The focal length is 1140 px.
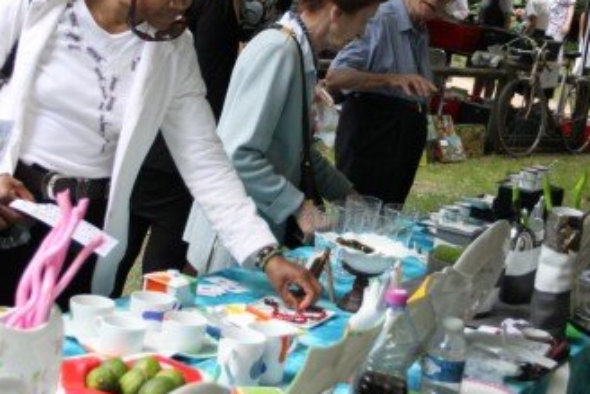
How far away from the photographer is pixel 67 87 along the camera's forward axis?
96.2 inches

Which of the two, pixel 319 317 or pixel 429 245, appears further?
pixel 429 245

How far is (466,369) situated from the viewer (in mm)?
2391

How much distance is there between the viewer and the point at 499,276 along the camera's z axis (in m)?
2.81

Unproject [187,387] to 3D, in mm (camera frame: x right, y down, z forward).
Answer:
(-116, 207, 1262)

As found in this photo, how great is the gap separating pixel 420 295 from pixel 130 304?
1.84ft

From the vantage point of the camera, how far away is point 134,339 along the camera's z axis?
80.7 inches

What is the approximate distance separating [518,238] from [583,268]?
1.03 ft

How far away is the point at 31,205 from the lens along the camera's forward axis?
80.6 inches

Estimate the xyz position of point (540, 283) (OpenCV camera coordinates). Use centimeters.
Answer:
(58, 20, 271)

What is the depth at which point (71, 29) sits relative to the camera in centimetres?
244

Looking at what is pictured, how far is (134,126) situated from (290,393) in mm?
968

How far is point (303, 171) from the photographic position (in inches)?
120

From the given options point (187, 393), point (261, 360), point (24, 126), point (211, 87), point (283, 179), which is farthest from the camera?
point (211, 87)

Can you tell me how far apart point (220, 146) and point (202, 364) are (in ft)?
2.08

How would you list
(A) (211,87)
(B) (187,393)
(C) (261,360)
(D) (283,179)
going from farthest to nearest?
(A) (211,87) > (D) (283,179) > (C) (261,360) > (B) (187,393)

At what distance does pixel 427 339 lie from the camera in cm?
220

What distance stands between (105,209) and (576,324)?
1216 millimetres

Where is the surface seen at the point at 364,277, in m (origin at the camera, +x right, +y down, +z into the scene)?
(0.16, 0.19, 2.68)

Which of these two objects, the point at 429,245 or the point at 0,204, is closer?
the point at 0,204

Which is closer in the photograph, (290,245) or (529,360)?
(529,360)

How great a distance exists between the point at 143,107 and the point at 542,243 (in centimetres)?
109

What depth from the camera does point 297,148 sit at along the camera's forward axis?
9.75 feet
